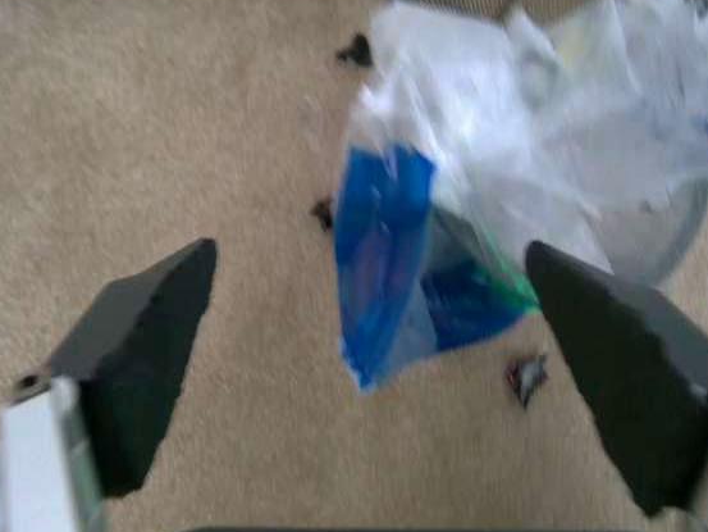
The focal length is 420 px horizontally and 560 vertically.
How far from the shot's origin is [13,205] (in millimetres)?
429

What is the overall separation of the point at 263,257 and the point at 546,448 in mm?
369

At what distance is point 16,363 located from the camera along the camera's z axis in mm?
398

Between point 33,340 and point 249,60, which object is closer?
point 33,340

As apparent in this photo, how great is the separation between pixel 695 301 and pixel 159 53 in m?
0.747

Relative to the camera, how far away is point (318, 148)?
0.517 meters

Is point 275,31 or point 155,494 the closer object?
point 155,494

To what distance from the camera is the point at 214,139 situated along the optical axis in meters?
0.490

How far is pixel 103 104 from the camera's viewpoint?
18.53 inches

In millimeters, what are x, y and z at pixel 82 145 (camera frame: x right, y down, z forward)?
(-310, -103, 457)

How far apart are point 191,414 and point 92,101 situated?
0.297 m

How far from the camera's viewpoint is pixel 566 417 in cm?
51.1

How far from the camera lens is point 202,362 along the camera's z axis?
1.426 ft

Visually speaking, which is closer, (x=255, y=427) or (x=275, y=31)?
(x=255, y=427)

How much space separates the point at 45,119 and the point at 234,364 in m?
0.303

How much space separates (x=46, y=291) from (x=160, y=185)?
0.465 feet

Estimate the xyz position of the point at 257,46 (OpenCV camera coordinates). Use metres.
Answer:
(-0.123, -0.211, 0.526)

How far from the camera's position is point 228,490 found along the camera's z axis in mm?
414

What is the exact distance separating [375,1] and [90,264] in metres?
0.441

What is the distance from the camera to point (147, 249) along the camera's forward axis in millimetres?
450

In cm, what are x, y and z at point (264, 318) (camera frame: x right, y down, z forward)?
(-9.9, 4.4, 46.0)
